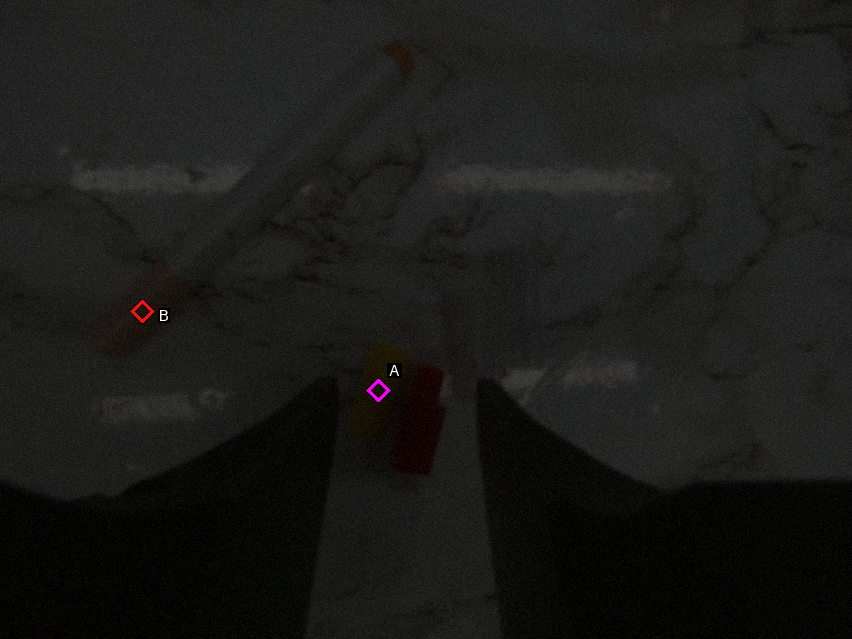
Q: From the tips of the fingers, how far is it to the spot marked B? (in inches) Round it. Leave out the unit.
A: 3
